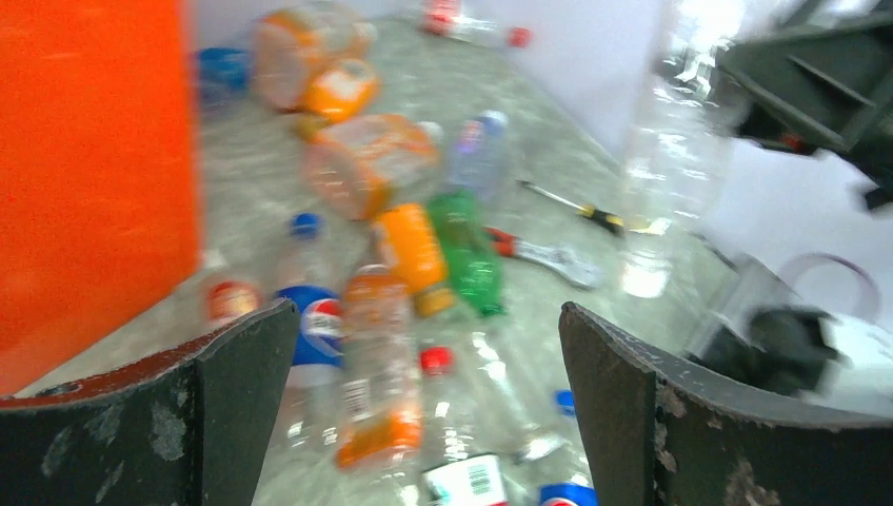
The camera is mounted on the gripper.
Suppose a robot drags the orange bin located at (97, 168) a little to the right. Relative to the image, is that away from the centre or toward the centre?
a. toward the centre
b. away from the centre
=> a
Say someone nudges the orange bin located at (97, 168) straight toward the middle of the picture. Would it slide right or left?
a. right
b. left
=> a
